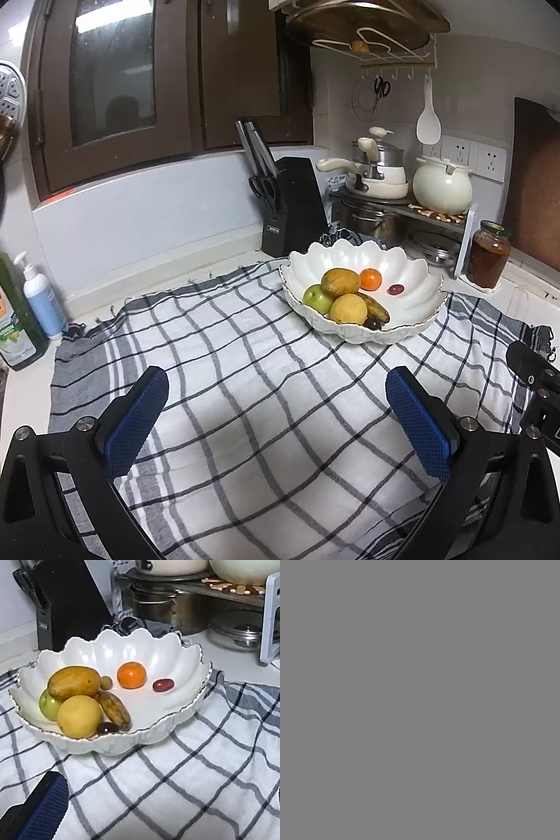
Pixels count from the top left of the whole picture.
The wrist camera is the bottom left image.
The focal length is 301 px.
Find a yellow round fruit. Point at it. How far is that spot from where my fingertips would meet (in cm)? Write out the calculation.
Where the fingertips would meet: pixel (176, 773), depth ≈ 12.9 cm
Yellow round fruit: pixel (79, 716), depth ≈ 35.0 cm
Forward = object depth - fingertip depth = 35.0 - 12.9 = 22.1 cm
Right of the fingertips ≈ -11.5 cm
Down from the fingertips ≈ -0.5 cm
Distance = √(forward² + right² + down²) = √(22.1² + (-11.5)² + (-0.5)²) = 24.9 cm
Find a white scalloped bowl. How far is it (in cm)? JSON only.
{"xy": [169, 652], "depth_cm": 49.7}
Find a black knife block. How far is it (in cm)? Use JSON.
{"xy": [72, 594], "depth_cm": 55.5}
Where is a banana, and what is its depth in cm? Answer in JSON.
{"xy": [116, 707], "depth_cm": 38.5}
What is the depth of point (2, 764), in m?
0.35
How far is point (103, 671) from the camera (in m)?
0.51
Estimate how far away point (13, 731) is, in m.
0.41
